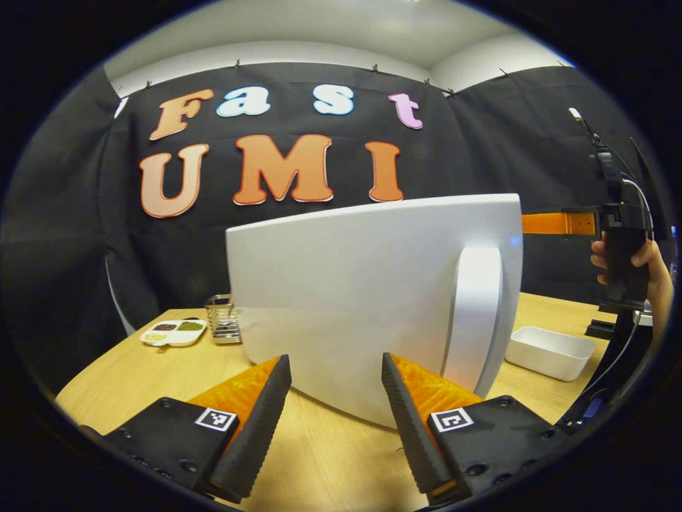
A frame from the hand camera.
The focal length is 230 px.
Check: the point at <226, 388> nearer than 20 centimetres to camera? -> yes
between the point at <339, 230> and the point at <175, 201> which is further from camera -> the point at <175, 201>
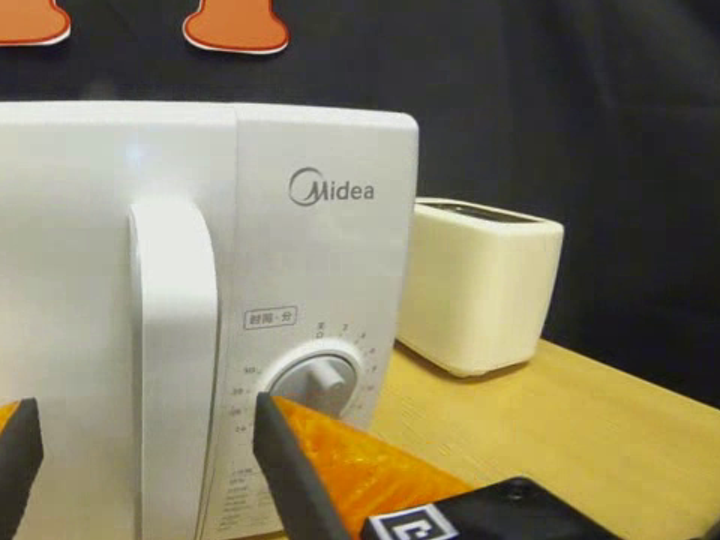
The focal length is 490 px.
Check: the point at <243, 299> nearer than 12 centimetres to camera? -> no
between the point at <429, 375> and the point at <96, 150> which is further from camera -> the point at <429, 375>
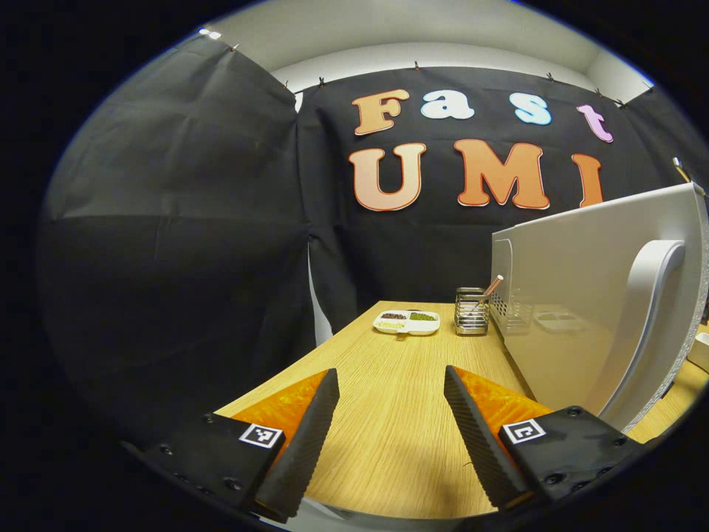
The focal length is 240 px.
Check: the point at <509, 425> nearer than 3 centimetres to camera? -> no
between the point at <226, 326> and the point at <560, 339> which is further from camera -> the point at <226, 326>
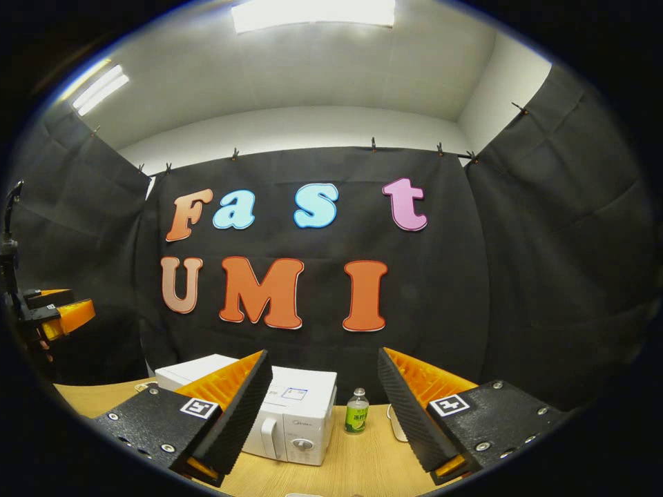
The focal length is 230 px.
Check: the point at <353, 182> nearer than 160 centimetres to camera? -> yes
between the point at <236, 163> and the point at <284, 266> which is further from camera -> the point at <236, 163>
